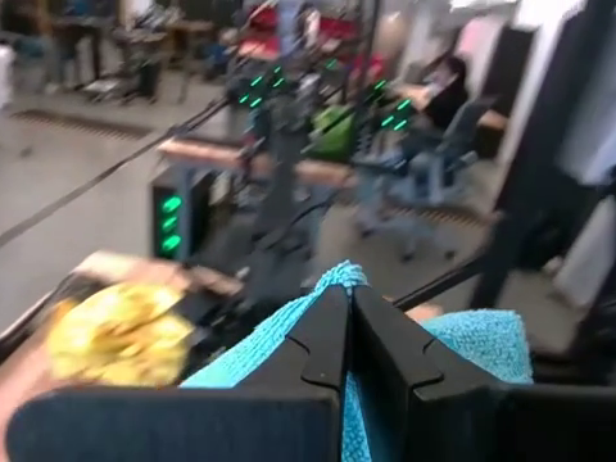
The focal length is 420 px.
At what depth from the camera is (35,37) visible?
4792 millimetres

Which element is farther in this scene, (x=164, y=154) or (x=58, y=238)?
(x=58, y=238)

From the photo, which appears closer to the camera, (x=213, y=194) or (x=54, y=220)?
(x=213, y=194)

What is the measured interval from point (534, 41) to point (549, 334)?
2752 millimetres

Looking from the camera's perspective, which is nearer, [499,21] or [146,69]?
[499,21]

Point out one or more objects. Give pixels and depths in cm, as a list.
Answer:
- yellow towel (119,336): 56.6 cm

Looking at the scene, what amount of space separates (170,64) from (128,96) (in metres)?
0.668

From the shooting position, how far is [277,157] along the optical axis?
585 millimetres

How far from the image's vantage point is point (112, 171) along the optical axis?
11.867 feet

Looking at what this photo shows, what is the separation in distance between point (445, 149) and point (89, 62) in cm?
503.8

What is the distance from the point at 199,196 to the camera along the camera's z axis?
204.0 cm

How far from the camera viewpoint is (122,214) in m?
2.924

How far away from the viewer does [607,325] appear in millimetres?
709

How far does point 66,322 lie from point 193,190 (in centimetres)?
138.5

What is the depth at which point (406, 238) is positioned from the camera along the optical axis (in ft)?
10.138

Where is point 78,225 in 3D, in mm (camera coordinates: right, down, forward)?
(-1488, -37, 2706)

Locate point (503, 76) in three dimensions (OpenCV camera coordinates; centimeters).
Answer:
(184.3, -145.6, 388.1)

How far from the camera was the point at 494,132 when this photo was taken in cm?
428.1
